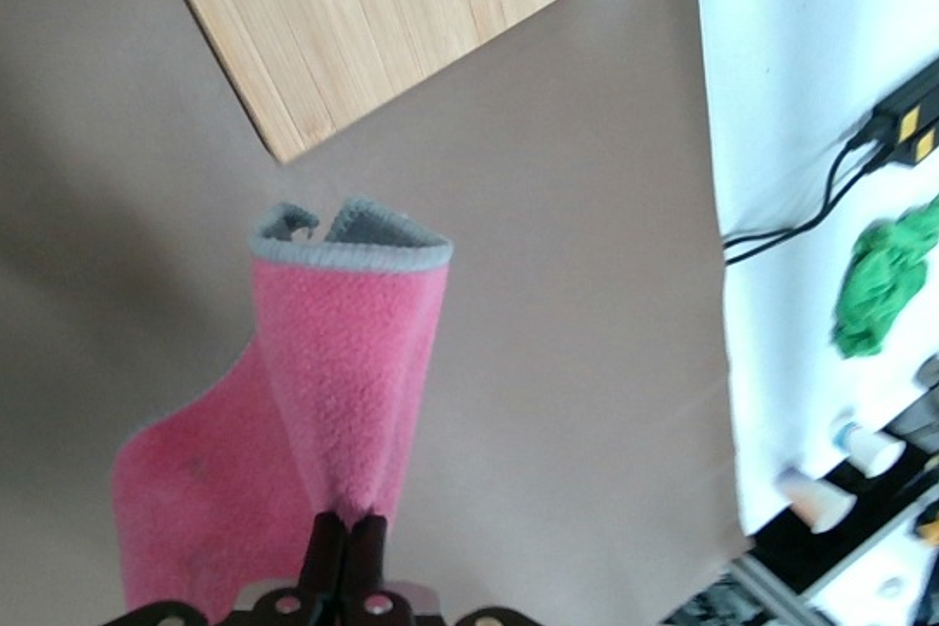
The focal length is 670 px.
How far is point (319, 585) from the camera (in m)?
0.127
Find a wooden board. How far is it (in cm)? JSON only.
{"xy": [330, 4], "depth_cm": 38.4}
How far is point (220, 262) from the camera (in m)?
0.443
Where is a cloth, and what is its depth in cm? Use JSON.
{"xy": [884, 278], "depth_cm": 82.5}
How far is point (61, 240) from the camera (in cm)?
39.0
